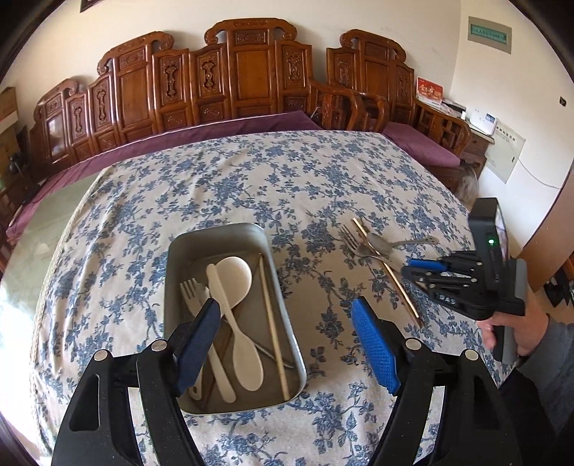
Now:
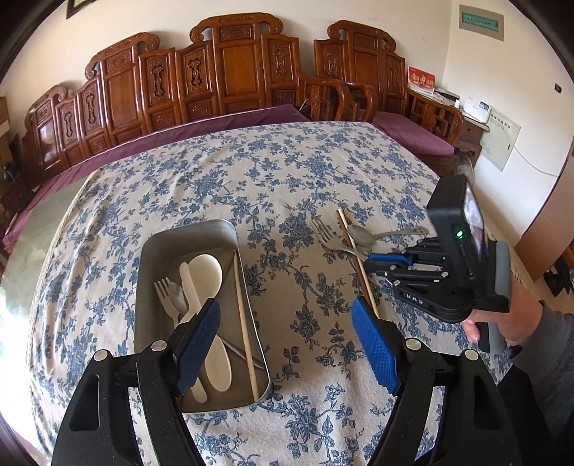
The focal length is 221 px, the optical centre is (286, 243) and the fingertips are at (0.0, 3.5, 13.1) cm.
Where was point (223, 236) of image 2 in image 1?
[252, 239]
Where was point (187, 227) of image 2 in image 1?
[215, 229]
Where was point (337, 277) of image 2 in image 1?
[358, 282]
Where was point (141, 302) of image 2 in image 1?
[167, 302]
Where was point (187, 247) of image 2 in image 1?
[215, 248]
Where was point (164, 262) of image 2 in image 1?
[186, 263]
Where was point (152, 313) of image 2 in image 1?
[177, 314]
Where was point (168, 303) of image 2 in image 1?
[194, 304]
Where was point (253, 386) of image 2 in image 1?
[283, 385]
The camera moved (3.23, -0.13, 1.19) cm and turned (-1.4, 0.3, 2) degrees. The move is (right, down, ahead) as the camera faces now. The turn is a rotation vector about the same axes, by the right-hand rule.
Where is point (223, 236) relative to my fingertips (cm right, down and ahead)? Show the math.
In image 1: (252, 239)
Lens distortion: small
Without the rotation = (252, 239) rotated by (1.4, -0.3, -2) degrees = (251, 235)
Disparity in x = 251 - 223 = 28 px
Pixels from centre = 251 - 286 = -35 px
Depth = (focal length * move right - pixels from centre * move ahead) / disparity = (221 * 3.23 - (-35) * 1.19) / 28 = (713.83 - (-41.65)) / 28 = 755.48 / 28 = 27.0 cm
Right of the camera: about -7.9 cm
Down from the camera: about -1.0 cm
From the fingertips = (right, down, depth) - fingertips = (-7.9, -1.0, 27.0) - (0.0, 3.5, 13.1) = (-7.9, -4.5, 13.9) cm
Would closing now pinch that exact spot? no
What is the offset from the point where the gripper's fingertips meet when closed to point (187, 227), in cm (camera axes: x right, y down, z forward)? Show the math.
In image 1: (215, 229)
Lens distortion: too large to triangulate
Depth by eye: about 25.8 cm
Right of the camera: about -12.4 cm
Down from the camera: about -2.0 cm
From the fingertips = (right, down, depth) - fingertips = (-12.4, -2.0, 25.8) - (0.0, 3.5, 13.1) = (-12.4, -5.5, 12.7) cm
Would closing now pinch that exact spot? no
